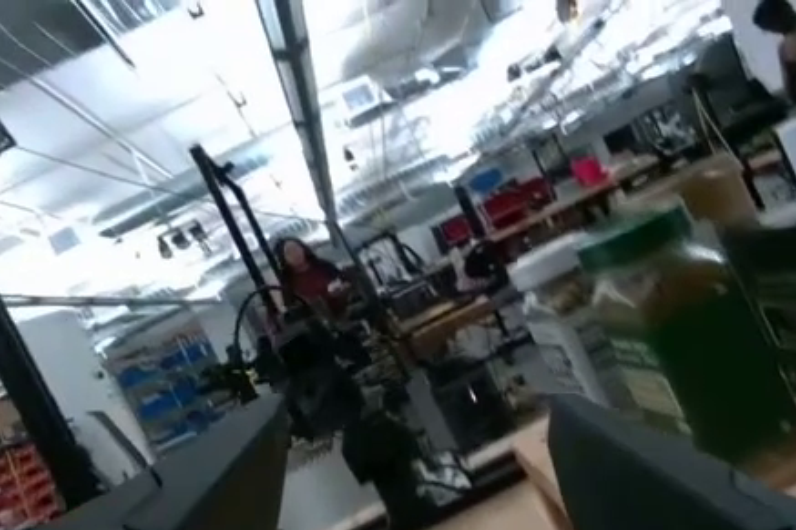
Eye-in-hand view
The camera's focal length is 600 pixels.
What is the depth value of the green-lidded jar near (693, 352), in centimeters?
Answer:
22.2cm
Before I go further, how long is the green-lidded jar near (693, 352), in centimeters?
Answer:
10.1cm
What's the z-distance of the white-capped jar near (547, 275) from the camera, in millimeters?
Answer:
291mm
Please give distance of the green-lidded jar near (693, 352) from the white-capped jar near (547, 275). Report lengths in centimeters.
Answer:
8.5cm
